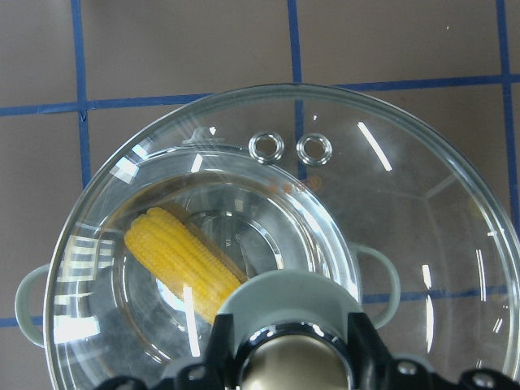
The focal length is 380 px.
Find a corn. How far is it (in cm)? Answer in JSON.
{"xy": [158, 239], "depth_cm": 26.7}
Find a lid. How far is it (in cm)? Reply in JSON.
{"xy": [326, 162], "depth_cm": 25.7}
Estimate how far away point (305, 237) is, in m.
0.314
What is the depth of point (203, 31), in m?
0.419
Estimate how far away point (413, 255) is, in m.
0.376
